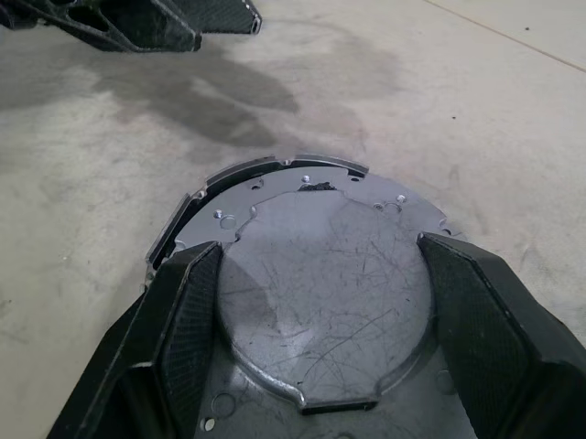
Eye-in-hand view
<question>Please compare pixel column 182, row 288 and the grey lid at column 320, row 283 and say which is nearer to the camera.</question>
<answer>Going with pixel column 182, row 288.</answer>
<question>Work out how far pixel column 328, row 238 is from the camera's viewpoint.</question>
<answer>Roughly 10.3 centimetres.</answer>
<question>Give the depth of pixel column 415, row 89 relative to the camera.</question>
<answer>18.6 centimetres from the camera.</answer>
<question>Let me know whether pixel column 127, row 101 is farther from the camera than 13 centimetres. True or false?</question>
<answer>true</answer>
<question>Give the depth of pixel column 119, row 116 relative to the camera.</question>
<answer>Approximately 16.8 centimetres.</answer>
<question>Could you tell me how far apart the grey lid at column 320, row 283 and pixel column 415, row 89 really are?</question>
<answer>Straight line: 13.7 centimetres.</answer>
